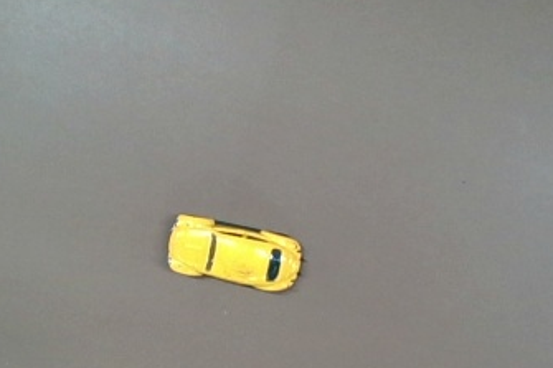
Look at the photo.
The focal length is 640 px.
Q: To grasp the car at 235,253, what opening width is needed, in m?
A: 0.044
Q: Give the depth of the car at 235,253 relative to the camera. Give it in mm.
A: 492
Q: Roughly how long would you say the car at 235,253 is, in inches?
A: 4.1
